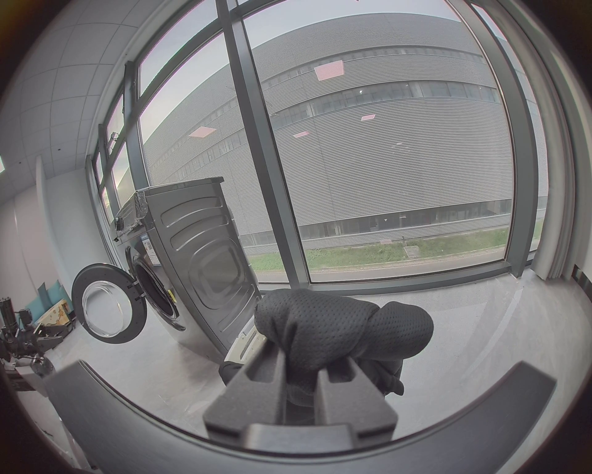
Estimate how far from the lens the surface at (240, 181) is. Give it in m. 0.927
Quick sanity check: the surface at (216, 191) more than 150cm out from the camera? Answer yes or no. no
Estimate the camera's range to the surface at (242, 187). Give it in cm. 93.7
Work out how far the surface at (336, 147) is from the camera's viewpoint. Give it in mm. 712
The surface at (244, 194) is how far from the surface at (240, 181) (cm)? 7.9
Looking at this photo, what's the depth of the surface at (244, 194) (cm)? 95.3
